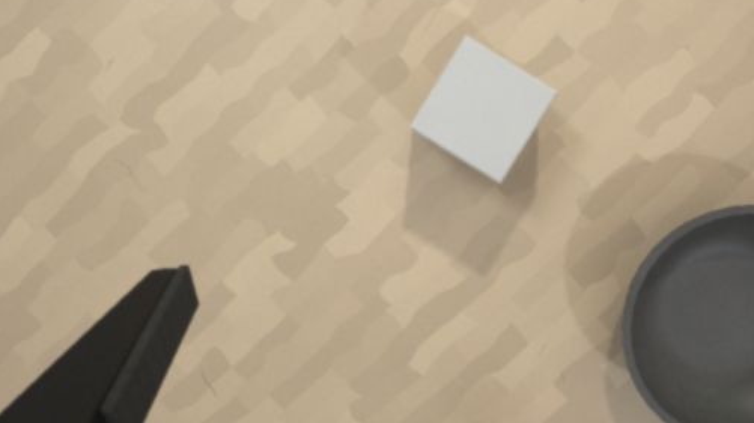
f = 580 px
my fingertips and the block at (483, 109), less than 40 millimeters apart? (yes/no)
no
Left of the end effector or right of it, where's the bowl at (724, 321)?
right
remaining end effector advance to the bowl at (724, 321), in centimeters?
7.5 centimeters
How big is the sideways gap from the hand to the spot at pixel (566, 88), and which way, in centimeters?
4.1 centimeters right
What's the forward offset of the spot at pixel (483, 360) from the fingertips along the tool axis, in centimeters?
7.3 centimeters
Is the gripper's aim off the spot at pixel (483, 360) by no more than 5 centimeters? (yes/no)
no
